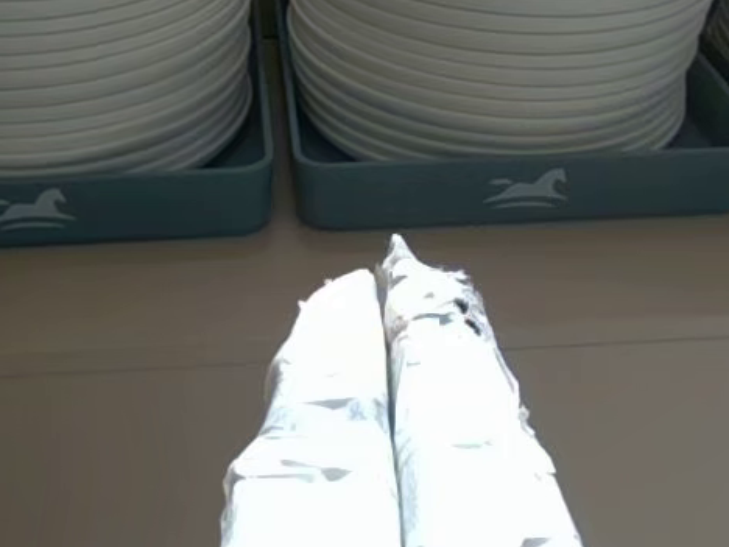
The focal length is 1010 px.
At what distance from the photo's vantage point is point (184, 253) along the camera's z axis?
20.47 inches

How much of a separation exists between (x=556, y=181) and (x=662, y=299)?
8.2 cm

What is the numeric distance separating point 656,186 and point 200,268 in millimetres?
243

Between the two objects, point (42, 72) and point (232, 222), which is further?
point (232, 222)

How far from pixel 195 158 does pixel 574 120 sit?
202 millimetres

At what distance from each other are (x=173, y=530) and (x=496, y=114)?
281mm

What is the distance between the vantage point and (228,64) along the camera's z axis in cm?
55.0

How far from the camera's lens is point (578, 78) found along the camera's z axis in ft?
1.689

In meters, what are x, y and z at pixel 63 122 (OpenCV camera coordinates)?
(-0.150, -0.075, 0.494)

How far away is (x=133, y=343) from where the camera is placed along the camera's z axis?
469mm

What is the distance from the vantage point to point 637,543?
592 mm

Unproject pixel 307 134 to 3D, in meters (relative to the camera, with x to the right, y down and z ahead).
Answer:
(-0.034, -0.079, 0.579)

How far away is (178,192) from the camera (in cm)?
51.3

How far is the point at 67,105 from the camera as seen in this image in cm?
49.1

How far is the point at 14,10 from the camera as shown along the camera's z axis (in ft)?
1.511

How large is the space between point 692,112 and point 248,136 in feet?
0.852

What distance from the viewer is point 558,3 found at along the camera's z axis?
48.9 centimetres

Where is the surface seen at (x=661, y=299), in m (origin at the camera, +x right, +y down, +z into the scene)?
(0.146, 0.014, 0.504)

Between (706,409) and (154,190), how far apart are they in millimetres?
307
